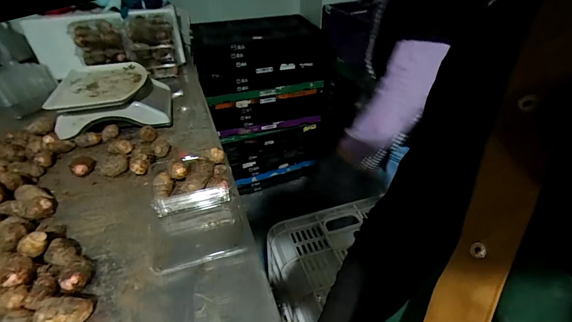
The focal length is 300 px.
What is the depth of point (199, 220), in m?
0.528
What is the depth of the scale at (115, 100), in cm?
87.7
